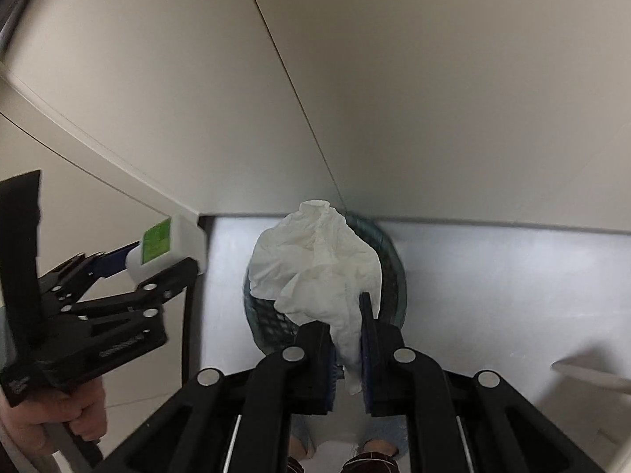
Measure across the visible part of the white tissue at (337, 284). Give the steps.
Actual size ≈ 5.1 cm
Edges: (298, 324), (373, 249)
Size in pixels = √((373 − 298)² + (324 − 249)²) = 106 px
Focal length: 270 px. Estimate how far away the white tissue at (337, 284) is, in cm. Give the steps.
Distance = focal length × actual size ÷ size in pixels = 270 × 5.1 ÷ 106 = 13.0 cm
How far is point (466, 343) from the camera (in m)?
0.596
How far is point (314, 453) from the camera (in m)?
0.572
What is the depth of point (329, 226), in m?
0.131
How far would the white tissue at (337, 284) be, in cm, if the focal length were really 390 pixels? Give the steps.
Distance = focal length × actual size ÷ size in pixels = 390 × 5.1 ÷ 106 = 18.8 cm
